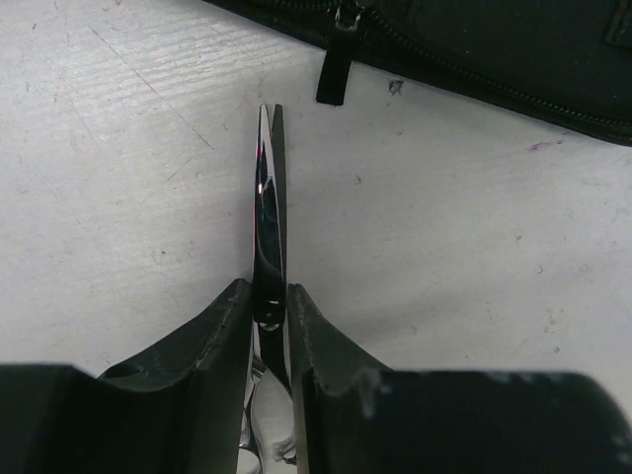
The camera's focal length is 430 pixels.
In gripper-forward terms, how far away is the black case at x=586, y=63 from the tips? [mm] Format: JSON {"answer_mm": 37}
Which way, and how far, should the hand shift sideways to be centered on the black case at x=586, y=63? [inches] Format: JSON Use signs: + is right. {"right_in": 3.6}
